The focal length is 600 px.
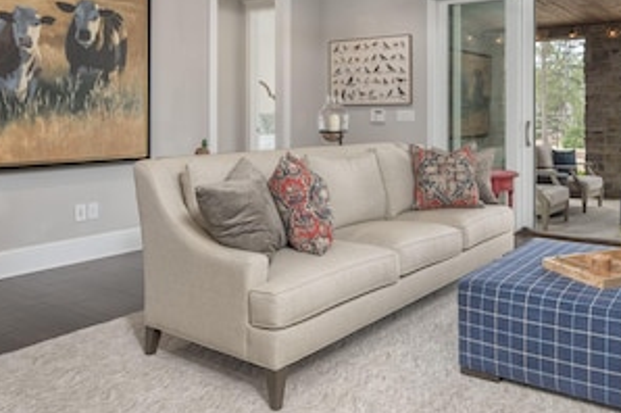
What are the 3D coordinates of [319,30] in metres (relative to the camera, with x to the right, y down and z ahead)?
(0.13, -1.99, 6.58)

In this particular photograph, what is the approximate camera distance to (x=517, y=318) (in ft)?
8.15

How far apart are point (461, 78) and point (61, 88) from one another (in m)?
3.47

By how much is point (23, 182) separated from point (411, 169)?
8.88ft

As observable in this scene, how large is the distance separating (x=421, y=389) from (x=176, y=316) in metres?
1.14

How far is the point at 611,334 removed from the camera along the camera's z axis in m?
2.21

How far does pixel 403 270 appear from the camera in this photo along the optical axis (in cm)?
314

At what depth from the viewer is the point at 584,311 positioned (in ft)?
7.45

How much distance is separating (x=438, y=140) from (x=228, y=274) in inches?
144

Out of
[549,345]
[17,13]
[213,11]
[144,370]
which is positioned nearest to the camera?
[549,345]

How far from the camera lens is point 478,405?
245 centimetres

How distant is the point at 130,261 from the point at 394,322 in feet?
7.78

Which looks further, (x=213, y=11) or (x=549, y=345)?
(x=213, y=11)

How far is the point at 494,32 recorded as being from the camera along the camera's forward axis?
535 centimetres

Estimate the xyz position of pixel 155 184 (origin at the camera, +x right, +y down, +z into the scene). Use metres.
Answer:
(-0.68, -0.12, 2.88)

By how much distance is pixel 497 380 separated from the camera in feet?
8.59

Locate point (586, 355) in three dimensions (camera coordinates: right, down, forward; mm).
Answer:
(1084, 575, 2306)

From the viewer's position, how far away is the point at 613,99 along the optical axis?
7790 millimetres

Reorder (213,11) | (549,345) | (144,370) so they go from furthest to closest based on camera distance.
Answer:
(213,11), (144,370), (549,345)

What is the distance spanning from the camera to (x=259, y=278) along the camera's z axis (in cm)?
258

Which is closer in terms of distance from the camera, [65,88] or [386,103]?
[65,88]

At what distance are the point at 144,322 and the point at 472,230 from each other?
1.90 metres

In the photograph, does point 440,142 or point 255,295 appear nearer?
point 255,295
